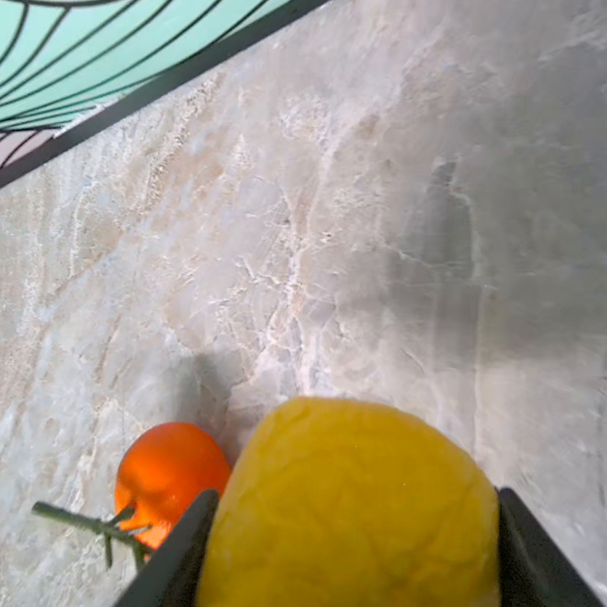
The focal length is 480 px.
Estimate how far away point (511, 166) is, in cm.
14.5
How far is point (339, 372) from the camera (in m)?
0.164
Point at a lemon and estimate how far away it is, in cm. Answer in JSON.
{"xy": [349, 571], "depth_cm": 6.4}
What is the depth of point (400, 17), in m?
0.169
